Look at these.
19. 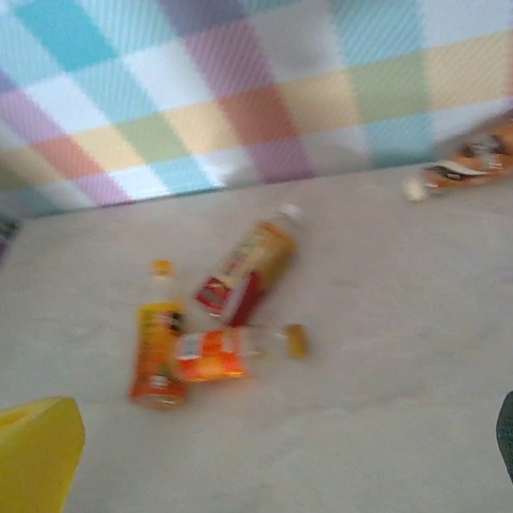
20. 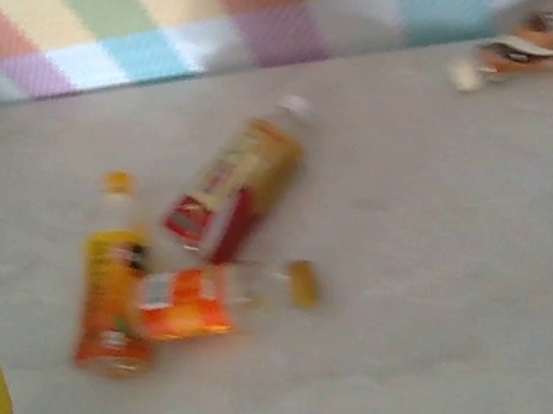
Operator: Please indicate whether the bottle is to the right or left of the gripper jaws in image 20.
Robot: left
